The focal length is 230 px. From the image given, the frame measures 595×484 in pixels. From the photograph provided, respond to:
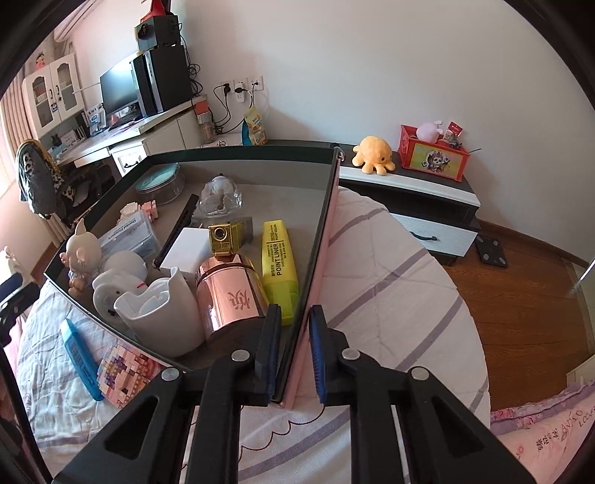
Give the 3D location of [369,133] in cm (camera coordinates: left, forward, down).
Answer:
(-40.5, 104.4, -64.6)

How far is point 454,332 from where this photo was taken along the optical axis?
141 mm

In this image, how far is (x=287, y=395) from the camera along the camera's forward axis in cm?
10.0

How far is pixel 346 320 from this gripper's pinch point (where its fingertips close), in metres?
0.05

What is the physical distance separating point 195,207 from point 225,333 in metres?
0.16

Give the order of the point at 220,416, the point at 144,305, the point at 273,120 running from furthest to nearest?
the point at 273,120
the point at 144,305
the point at 220,416

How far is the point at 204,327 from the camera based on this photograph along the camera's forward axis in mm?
130

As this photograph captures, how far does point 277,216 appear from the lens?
0.24 meters

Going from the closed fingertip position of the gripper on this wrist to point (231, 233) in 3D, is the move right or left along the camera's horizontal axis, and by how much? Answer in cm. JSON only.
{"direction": "left", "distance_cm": 4.1}

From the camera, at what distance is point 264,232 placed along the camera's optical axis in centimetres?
20.6

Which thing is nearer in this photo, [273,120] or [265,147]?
[265,147]

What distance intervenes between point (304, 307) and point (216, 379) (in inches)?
2.32

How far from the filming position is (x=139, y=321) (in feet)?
0.37

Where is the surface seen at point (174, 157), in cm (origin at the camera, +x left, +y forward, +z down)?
(17.0, 27.5, -14.0)

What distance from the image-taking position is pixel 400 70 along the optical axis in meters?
0.74

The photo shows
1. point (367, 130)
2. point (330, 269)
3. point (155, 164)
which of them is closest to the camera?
point (330, 269)

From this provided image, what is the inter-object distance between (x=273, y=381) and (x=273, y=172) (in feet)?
0.79

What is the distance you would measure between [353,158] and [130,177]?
94.7cm

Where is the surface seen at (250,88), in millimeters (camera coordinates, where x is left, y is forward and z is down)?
(233, 991, -903)

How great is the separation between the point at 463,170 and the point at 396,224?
3.266ft

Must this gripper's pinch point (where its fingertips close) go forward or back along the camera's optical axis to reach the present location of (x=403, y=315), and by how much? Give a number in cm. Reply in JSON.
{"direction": "forward", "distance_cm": 2.8}

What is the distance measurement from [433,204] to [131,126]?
1.52 m

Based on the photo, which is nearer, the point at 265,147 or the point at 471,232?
the point at 265,147

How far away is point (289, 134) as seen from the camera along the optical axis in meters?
1.17

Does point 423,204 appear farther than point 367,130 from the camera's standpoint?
No

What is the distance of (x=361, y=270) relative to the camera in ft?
0.61

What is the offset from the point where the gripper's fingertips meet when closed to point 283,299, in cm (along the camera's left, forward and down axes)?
(0.8, 2.8, -0.6)
